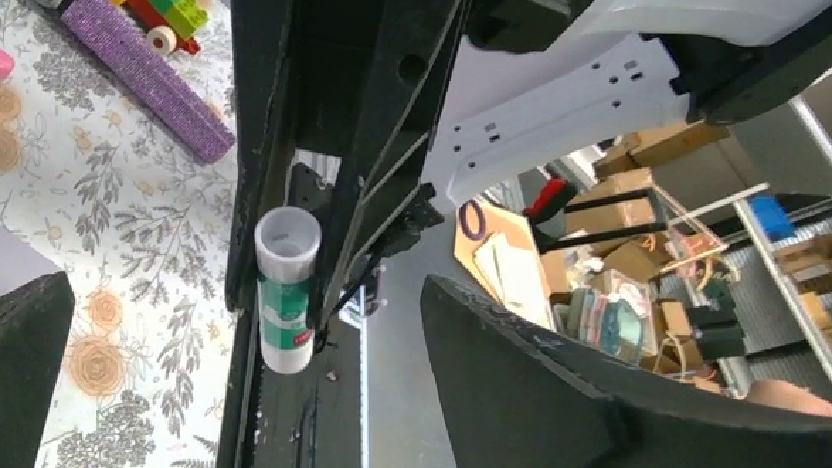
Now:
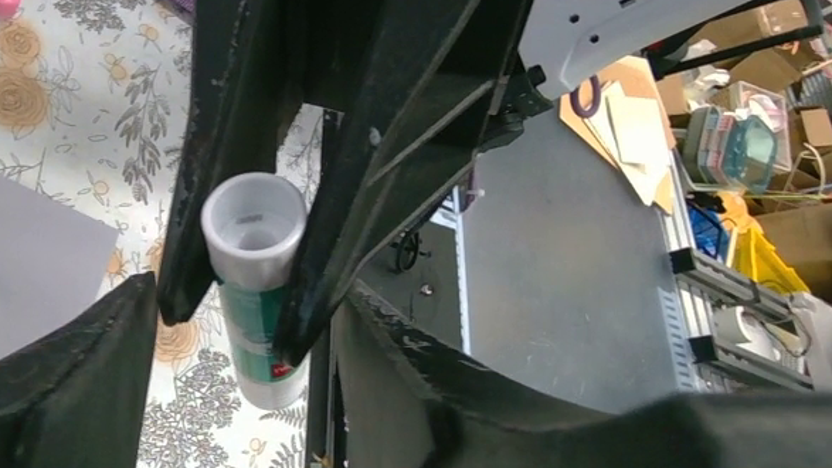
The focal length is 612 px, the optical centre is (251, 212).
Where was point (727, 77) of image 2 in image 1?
[601, 264]
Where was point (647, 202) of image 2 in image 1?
hidden
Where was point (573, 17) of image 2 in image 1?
[456, 147]
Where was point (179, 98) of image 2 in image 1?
[132, 173]
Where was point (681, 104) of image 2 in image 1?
[564, 283]
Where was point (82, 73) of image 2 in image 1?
[53, 137]
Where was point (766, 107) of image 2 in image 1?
[633, 295]
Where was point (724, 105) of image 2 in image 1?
[600, 289]
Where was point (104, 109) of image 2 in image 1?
[67, 170]
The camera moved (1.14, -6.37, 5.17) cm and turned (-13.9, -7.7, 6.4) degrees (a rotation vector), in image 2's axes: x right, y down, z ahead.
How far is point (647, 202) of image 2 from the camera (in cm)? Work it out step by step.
In image 1: hidden, so can't triangulate
Depth by eye ≈ 76.1 cm
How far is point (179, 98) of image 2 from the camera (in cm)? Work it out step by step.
In image 1: (132, 173)
Lens distortion: small
Without the rotation = (132, 173) rotated by (13.9, 7.7, -6.4) degrees = (200, 30)
Shift in y = 30 - 98 = -68 px
Pixels from centre = 30 - 212 = -182 px
Depth = (focal length × move down - pixels from centre × move ahead) / shift = (612 × (-6.37) - (-182) × 5.17) / (-68) = (-3898.44 - (-940.94)) / (-68) = -2957.5 / (-68) = 43.5 cm
